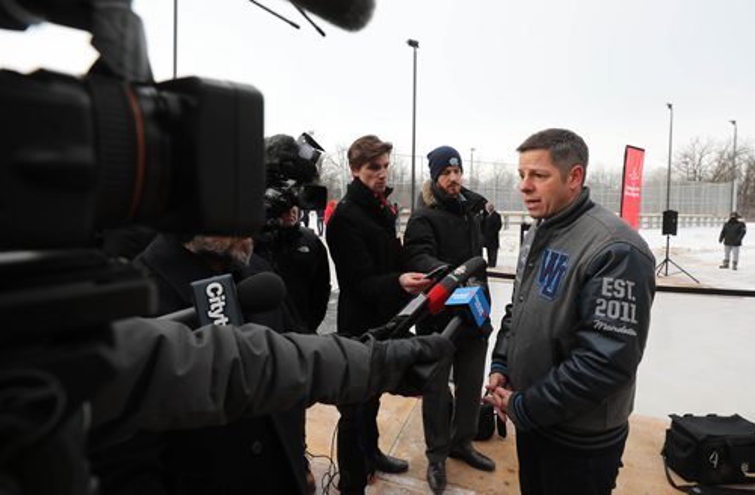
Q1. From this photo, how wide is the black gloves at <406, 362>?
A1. 12 cm

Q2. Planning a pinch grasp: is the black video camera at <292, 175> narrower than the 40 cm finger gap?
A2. yes

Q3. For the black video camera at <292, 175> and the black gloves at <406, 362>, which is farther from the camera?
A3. the black video camera

